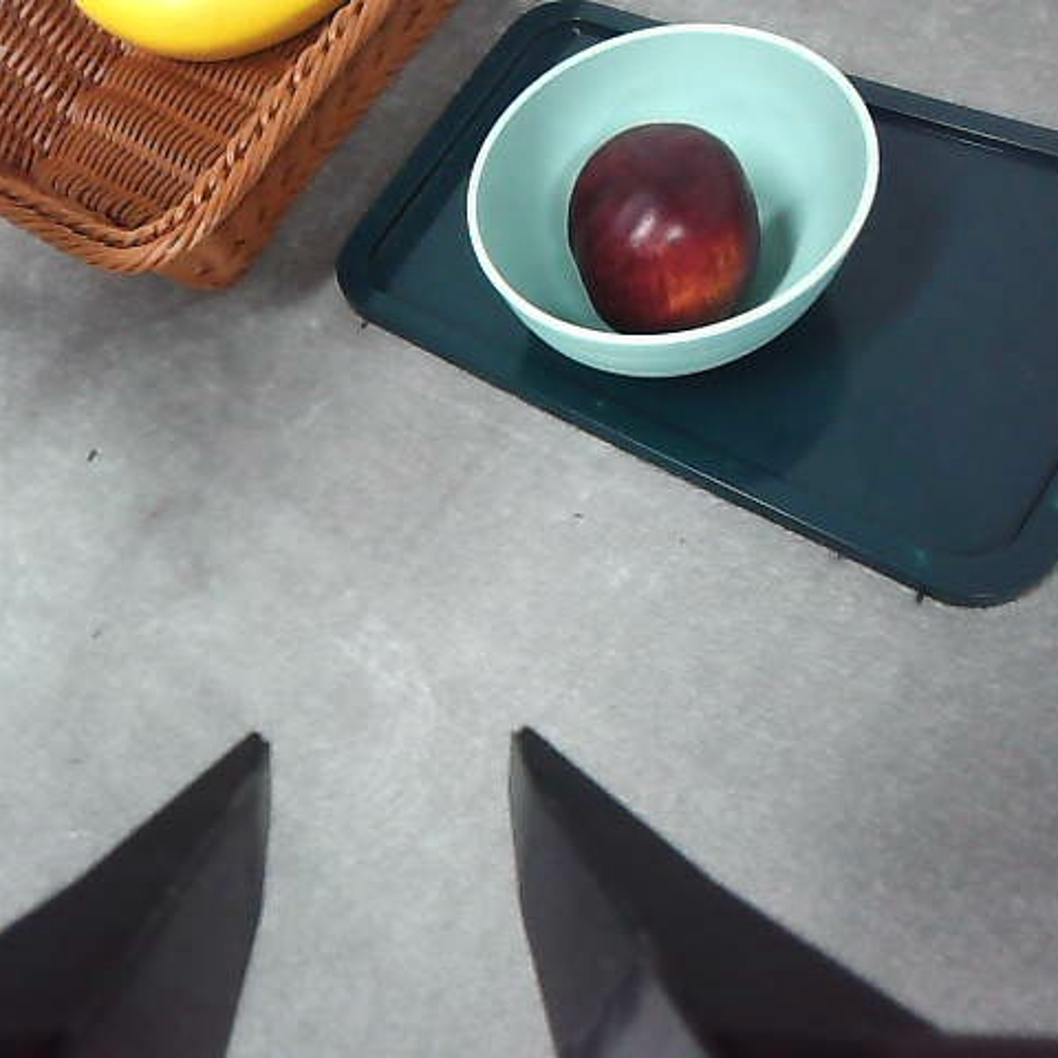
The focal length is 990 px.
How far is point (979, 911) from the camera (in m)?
0.259
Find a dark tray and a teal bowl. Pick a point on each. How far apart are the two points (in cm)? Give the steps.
Dark tray: pixel (900, 428), depth ~ 31.0 cm
Teal bowl: pixel (796, 126), depth ~ 31.9 cm
Offset in the image plane ~ 10.1 cm
Depth offset = 31.9 - 31.0 = 0.9 cm
Distance = sqrt(offset in the image plane**2 + depth offset**2) = sqrt(10.1**2 + 0.9**2) = 10.1 cm
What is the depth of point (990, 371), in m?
0.308
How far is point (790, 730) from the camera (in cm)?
28.8
